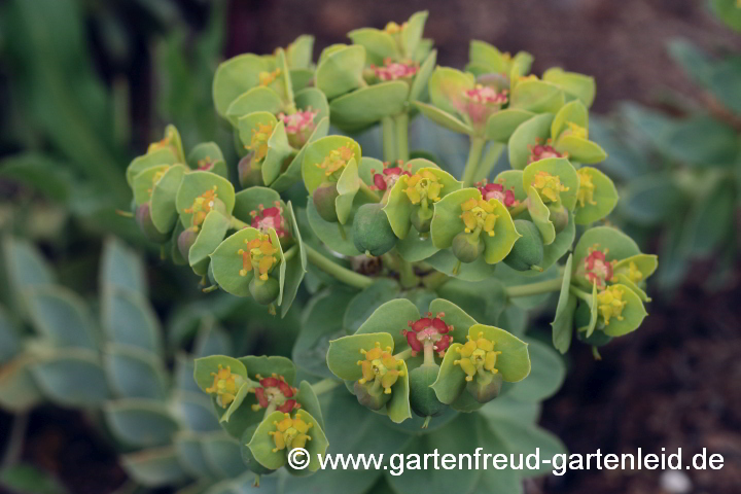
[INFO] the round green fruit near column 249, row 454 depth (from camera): 16.0 cm.
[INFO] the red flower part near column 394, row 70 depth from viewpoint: 17.9 cm.
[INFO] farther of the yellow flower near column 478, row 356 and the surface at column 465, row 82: The surface at column 465, row 82.
